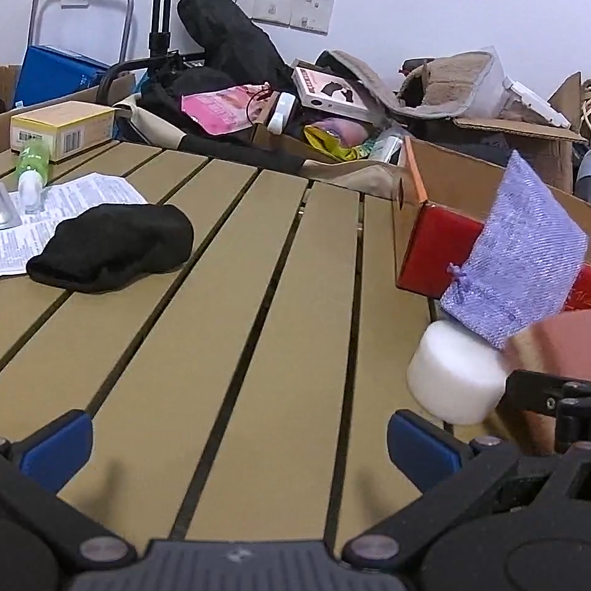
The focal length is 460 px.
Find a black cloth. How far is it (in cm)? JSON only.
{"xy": [115, 248], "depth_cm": 29.4}
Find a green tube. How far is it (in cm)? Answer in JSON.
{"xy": [32, 167], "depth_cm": 38.5}
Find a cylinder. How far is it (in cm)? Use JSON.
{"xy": [456, 377], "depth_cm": 22.5}
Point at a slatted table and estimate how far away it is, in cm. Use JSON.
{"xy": [151, 331], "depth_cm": 26.5}
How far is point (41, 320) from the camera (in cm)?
26.1
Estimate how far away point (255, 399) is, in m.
0.234
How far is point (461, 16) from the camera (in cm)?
79.8
